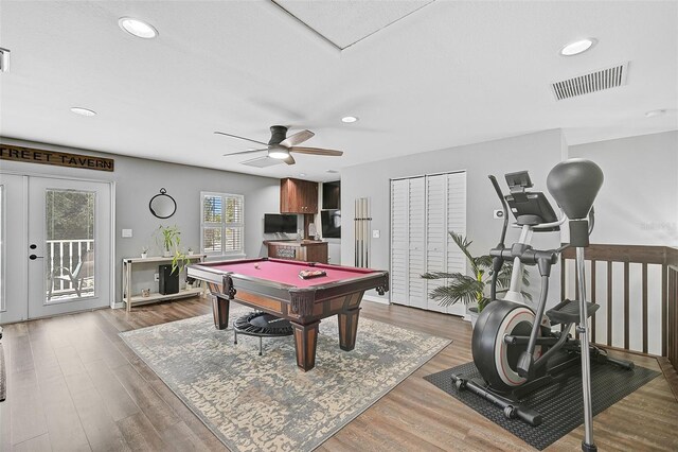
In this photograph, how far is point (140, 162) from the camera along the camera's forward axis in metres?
5.28

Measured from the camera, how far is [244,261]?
4.44 m

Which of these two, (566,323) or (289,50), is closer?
(289,50)

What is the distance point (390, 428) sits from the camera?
2018 millimetres

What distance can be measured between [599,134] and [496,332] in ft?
10.9

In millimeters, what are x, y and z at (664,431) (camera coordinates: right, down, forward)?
(2061, 1297, 1964)

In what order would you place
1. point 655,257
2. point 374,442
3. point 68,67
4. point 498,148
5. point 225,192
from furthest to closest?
point 225,192, point 498,148, point 655,257, point 68,67, point 374,442

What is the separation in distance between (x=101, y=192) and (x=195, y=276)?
2.59 meters

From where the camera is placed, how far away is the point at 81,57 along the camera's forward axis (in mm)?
2111

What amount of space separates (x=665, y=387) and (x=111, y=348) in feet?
16.7

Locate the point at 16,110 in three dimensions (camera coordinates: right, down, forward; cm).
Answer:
(-324, -115, 312)

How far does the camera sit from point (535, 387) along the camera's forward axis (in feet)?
8.03

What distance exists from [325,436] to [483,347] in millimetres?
1288

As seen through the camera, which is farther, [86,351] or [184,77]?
[86,351]

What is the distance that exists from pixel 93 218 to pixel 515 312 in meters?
5.82

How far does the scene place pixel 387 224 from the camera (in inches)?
209

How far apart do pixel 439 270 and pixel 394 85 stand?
300 centimetres

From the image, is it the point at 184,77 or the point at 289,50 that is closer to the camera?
the point at 289,50

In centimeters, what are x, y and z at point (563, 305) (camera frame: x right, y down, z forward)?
(204, 72, 282)

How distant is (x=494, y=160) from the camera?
4188 millimetres

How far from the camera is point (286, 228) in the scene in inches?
302

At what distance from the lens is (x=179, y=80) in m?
2.44

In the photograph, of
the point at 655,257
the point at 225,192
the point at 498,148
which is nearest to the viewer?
the point at 655,257
